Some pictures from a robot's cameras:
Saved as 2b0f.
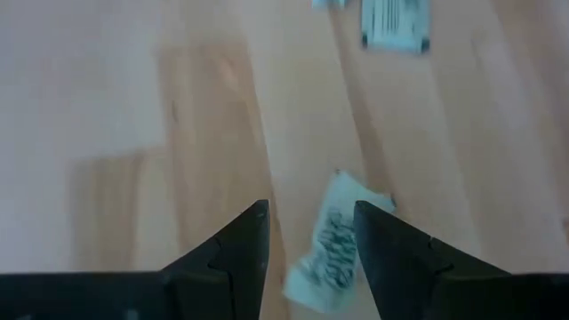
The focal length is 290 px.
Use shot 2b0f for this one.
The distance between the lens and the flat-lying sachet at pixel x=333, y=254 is 0.122 meters.
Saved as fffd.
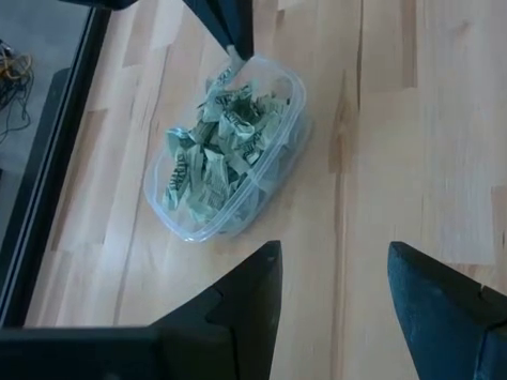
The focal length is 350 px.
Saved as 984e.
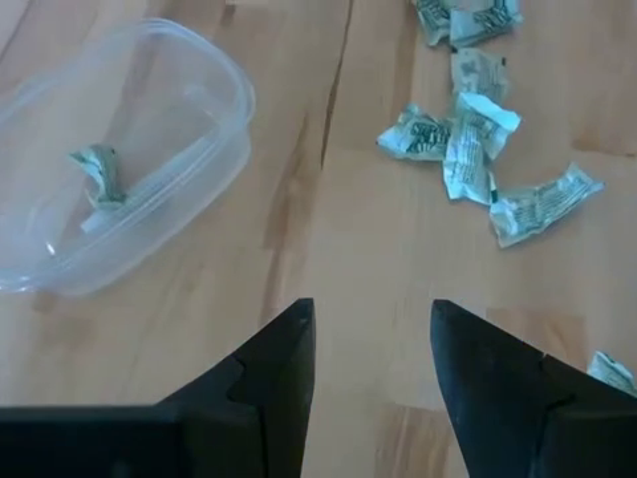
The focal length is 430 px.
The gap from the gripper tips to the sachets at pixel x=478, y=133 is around 0.145 meters.
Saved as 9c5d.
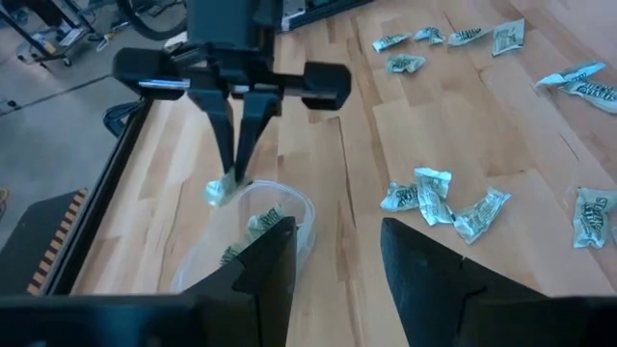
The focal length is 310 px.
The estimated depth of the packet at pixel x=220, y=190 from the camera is 0.247 meters.
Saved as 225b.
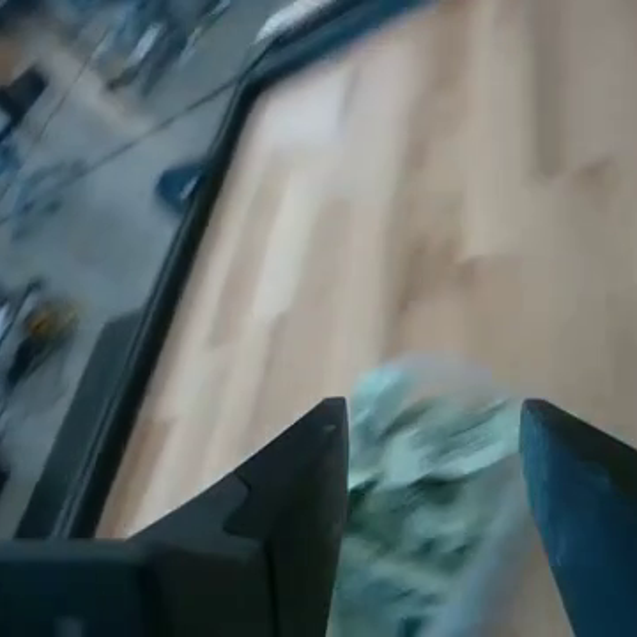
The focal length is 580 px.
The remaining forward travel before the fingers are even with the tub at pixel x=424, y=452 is 0.090 meters.
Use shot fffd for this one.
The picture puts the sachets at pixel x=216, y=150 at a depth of 0.263 meters.
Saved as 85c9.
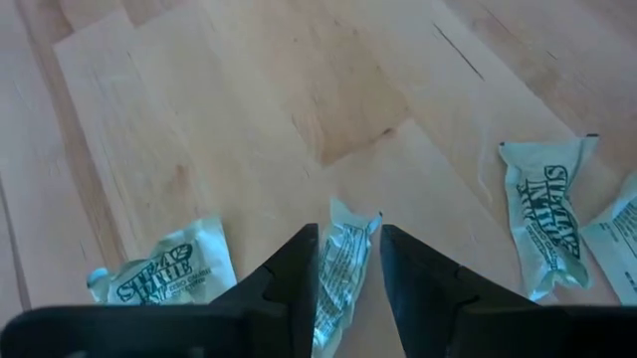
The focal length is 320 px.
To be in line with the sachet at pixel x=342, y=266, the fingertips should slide 0.003 meters left.
